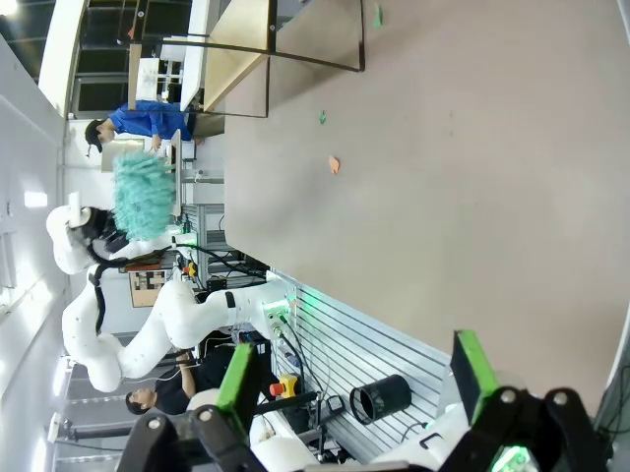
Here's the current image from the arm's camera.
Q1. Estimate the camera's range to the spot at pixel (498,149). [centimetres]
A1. 32.8

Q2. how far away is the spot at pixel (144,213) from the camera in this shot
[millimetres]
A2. 520

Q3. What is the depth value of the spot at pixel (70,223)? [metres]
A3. 0.653

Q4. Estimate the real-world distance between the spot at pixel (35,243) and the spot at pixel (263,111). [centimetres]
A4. 449.6

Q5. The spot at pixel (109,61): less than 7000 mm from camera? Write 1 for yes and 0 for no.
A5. 1

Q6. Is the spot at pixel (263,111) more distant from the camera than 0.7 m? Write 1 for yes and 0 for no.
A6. 1

